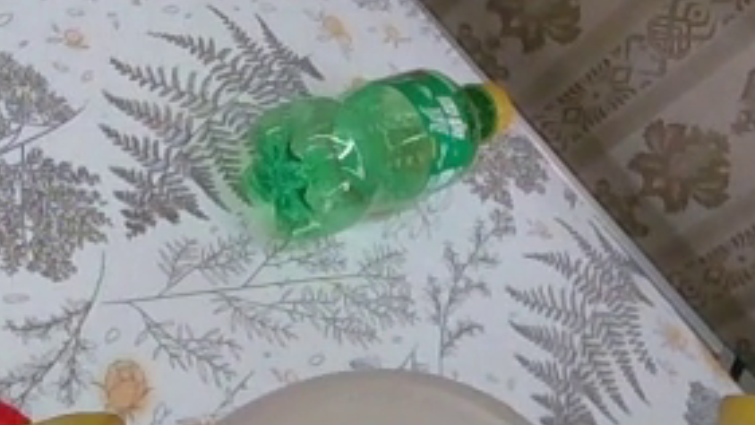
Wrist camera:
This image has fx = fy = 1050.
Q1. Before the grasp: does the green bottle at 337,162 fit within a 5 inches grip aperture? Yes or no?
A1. yes

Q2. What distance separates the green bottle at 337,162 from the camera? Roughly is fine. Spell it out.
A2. eighteen inches

